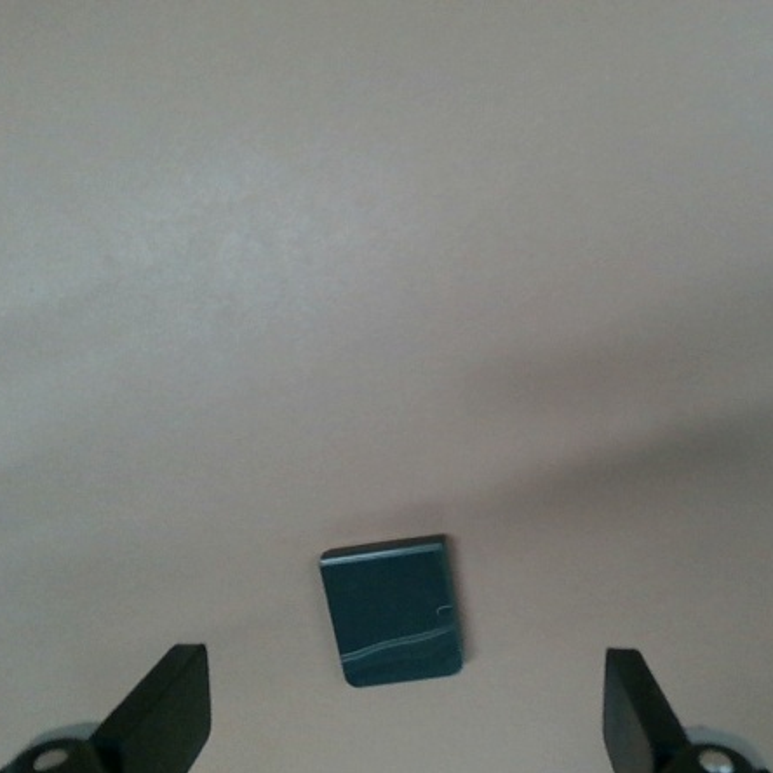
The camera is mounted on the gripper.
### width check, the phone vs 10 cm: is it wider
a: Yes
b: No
b

